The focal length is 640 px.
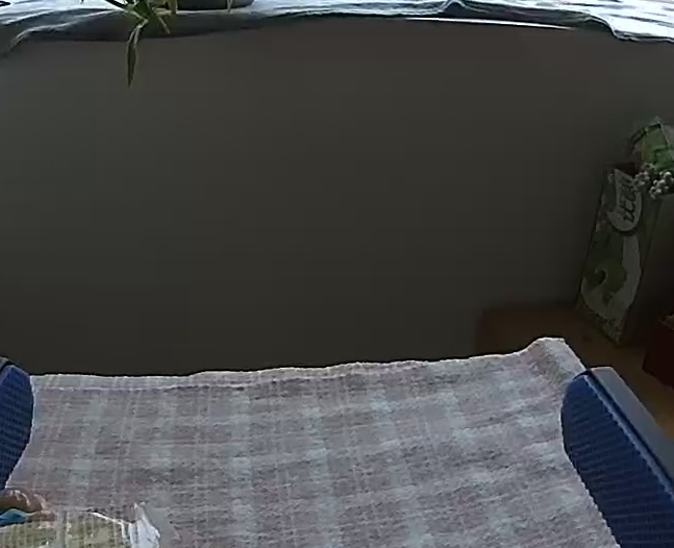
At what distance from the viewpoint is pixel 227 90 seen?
730 millimetres

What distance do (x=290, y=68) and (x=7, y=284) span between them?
0.479 meters

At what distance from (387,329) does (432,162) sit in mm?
262

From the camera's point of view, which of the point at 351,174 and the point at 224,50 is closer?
the point at 224,50

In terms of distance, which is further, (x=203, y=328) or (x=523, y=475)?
(x=203, y=328)

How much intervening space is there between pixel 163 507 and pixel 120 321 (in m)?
0.554

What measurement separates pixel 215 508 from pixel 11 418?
0.854 ft

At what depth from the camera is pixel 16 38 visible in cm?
65.1

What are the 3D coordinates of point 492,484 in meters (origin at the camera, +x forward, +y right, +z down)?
(0.364, 0.093, 0.128)

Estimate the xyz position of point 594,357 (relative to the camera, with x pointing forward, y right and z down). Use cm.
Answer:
(87.6, 37.2, 12.9)

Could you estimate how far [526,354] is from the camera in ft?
1.550

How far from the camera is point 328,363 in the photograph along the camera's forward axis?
0.954 meters

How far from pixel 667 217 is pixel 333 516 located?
0.676m

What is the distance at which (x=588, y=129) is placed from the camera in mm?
851

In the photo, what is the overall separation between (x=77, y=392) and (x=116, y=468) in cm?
7.9

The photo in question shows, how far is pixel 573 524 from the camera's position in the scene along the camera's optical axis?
1.098 ft

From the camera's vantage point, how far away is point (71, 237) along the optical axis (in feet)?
2.553

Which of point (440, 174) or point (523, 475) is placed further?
point (440, 174)

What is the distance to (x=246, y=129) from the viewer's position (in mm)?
758

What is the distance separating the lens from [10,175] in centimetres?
72.5

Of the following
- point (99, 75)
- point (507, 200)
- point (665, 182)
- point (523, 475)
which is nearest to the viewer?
point (523, 475)

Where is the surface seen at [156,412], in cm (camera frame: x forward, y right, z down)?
(40.5, -11.7, 9.3)

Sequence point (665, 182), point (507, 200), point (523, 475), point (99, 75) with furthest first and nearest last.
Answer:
point (507, 200) > point (665, 182) > point (99, 75) > point (523, 475)
